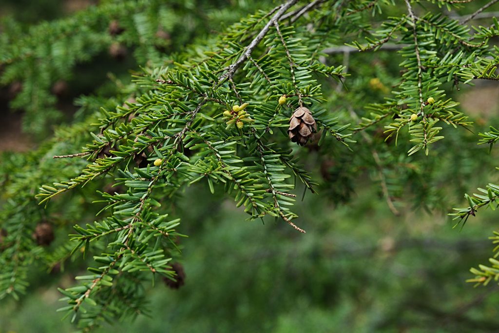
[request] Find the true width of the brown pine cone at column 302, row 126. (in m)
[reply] 0.013 metres.
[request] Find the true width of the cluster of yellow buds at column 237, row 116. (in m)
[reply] 0.015 metres.
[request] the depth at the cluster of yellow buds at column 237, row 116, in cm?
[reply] 24.3 centimetres.
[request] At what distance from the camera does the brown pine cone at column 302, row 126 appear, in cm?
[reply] 23.9 centimetres.
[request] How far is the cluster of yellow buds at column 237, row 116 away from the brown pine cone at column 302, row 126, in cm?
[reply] 3.3 centimetres.
